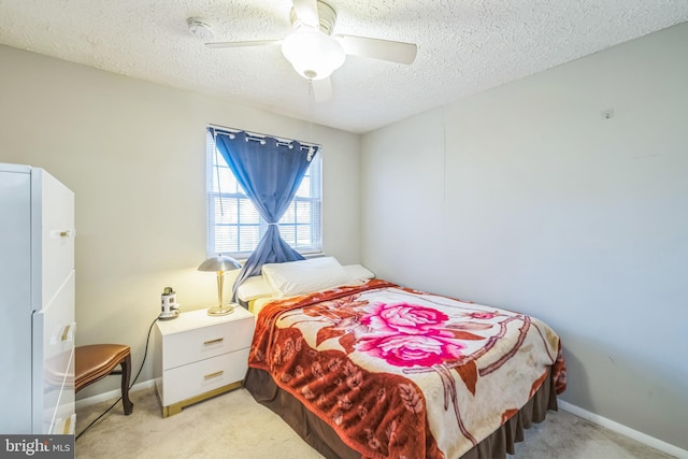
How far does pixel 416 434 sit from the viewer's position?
115 cm

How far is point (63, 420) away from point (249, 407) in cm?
103

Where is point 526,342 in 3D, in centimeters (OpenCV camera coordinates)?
(110, 68, 175)

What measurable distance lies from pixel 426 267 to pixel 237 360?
1.91 meters

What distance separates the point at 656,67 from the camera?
1703 mm

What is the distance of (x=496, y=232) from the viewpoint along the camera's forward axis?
240 centimetres

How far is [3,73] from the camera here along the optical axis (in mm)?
1821

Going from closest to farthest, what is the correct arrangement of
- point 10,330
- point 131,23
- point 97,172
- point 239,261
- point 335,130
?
1. point 10,330
2. point 131,23
3. point 97,172
4. point 239,261
5. point 335,130

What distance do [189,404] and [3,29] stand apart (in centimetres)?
256

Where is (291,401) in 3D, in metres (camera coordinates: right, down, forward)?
(-0.33, 1.10, 1.86)

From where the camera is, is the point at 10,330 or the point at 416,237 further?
the point at 416,237

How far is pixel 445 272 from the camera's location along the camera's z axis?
2.77 meters

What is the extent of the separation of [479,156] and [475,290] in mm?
1169

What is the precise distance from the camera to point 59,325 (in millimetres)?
1237

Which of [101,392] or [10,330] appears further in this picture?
[101,392]

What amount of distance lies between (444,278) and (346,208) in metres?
1.41

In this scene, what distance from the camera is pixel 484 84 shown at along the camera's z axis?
2.33m

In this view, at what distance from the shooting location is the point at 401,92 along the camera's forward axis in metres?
2.48

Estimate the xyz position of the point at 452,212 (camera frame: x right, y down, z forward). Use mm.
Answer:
(1009, -161, 2707)

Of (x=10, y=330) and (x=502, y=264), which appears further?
(x=502, y=264)

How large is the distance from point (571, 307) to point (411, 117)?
85.8 inches

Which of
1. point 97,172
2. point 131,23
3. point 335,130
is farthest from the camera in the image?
point 335,130

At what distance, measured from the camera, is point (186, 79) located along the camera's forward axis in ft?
7.29
